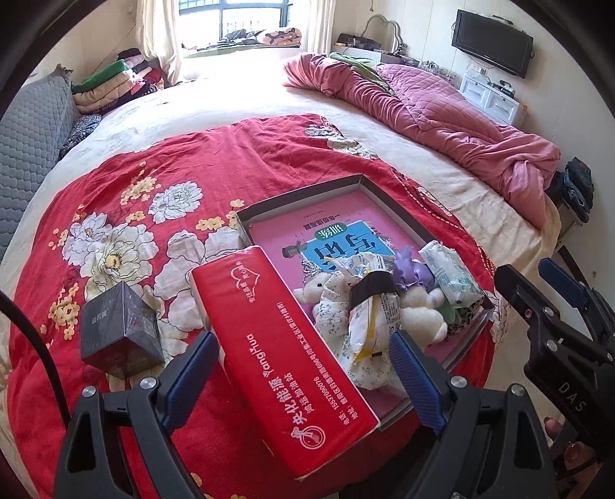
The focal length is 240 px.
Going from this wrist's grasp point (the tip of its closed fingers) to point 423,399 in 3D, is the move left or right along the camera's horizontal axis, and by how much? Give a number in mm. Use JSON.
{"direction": "right", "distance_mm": 45}

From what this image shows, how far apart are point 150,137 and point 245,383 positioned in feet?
2.535

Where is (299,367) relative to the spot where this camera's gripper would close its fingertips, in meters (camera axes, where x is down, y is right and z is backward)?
(0.030, -0.004, -0.016)

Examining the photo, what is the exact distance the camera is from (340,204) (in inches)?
14.18

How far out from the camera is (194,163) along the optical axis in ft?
1.412

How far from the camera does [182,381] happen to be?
7.3 centimetres

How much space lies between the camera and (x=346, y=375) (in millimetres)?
151

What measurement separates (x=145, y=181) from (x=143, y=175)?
2.9cm

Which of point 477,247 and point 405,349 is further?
point 477,247

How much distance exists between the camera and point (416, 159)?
0.511 metres

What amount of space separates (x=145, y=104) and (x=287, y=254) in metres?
1.350

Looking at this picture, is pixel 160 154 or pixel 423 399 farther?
pixel 160 154

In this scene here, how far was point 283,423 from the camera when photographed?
0.122 metres

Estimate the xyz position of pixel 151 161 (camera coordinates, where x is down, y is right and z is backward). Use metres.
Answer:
(-0.248, -0.353, -0.417)

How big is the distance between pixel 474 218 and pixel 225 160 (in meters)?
0.536

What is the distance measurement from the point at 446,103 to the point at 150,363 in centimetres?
99.2

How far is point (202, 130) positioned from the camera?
53.9cm

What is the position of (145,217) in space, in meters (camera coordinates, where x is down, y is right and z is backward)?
(-0.089, -0.278, -0.334)

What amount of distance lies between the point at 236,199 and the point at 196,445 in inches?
13.62

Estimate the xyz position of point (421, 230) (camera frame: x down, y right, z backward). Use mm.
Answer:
(-57, 171, -315)

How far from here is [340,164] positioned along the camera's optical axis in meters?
0.422

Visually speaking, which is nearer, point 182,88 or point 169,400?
point 169,400

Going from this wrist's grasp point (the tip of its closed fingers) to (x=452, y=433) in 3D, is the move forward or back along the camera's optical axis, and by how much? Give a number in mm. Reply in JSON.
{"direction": "back", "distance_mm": 85}

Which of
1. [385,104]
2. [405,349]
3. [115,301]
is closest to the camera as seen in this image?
[405,349]

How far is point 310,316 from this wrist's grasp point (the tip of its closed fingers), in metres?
0.107

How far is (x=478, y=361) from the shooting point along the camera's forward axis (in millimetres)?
232

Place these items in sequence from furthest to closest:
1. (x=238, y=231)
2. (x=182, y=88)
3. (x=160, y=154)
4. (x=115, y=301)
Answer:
(x=182, y=88) → (x=160, y=154) → (x=238, y=231) → (x=115, y=301)
